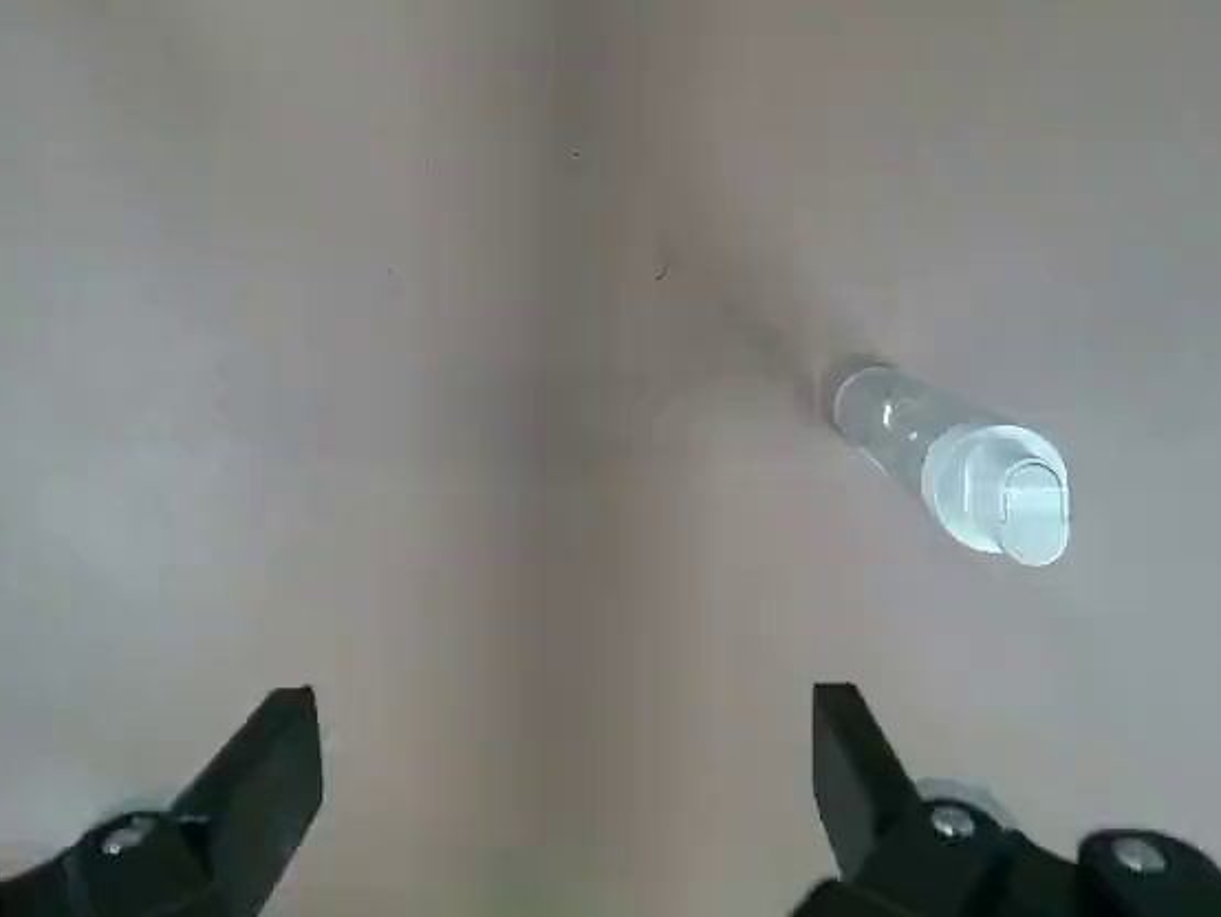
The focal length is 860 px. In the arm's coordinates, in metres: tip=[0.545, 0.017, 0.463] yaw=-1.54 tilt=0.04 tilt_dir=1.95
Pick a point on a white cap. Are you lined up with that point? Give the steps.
White cap: at (992, 477)
Going straight down, the gripper lands at: (637, 384)
Error right in the image ≈ 0.160 m
Error up in the image ≈ -0.012 m
Image right, in the arm's axes = (cos(yaw), sin(yaw)) = (cos(-1.54), sin(-1.54)) = (0.031, -1.000)
Image up, in the arm's axes = (-sin(yaw), cos(yaw)) = (1.000, 0.031)
Move = error right * image right + error up * image up = 0.160 * (0.031, -1.000) + (-0.012) * (1.000, 0.031) = (-0.007, -0.160) m
New position = tip + move = (0.545, 0.017) + (-0.007, -0.160) = (0.538, -0.143) m
Length of the move = sqrt((-0.007)^2 + (-0.160)^2) = 0.160 m
Lined up (within 0.02 m)? 0.160 >= 0.02, so no
